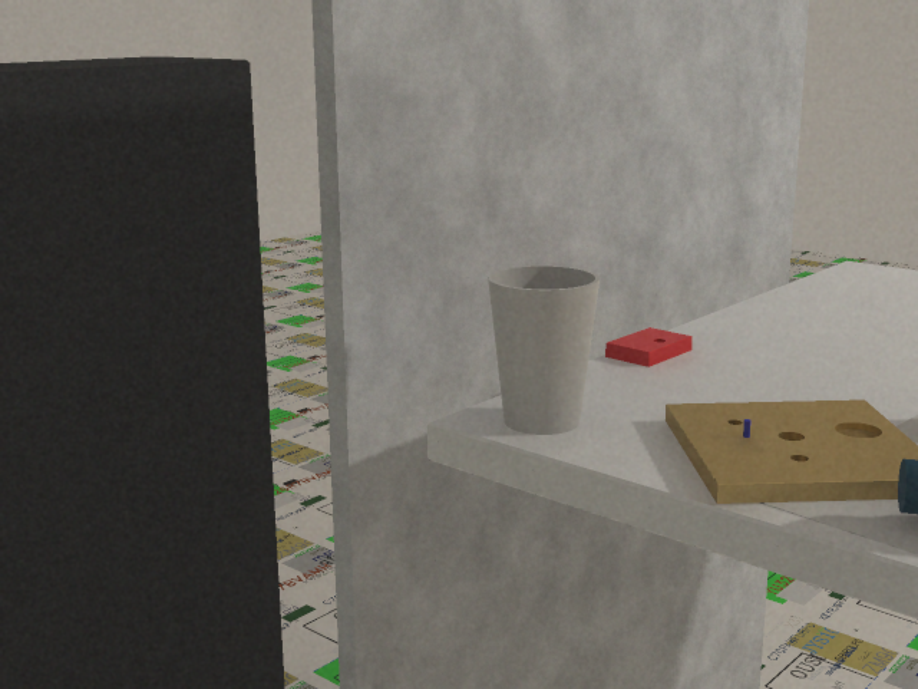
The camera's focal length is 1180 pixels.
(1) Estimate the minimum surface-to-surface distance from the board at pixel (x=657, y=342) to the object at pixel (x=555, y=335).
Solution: 0.13 m.
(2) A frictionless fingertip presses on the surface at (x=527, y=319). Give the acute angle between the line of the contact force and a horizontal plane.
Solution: 6 deg.
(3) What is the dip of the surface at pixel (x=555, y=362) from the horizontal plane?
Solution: 84 deg.
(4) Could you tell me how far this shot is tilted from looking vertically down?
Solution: 74 deg.
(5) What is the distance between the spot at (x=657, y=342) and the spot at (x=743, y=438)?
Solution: 0.23 m.
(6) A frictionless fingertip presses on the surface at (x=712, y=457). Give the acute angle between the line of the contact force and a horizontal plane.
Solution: 89 deg.
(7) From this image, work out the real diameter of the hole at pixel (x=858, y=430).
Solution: 0.03 m.
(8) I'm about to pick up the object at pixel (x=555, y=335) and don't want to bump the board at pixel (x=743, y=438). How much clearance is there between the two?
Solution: 0.06 m.
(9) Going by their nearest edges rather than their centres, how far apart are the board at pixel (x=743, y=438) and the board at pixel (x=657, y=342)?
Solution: 0.13 m.
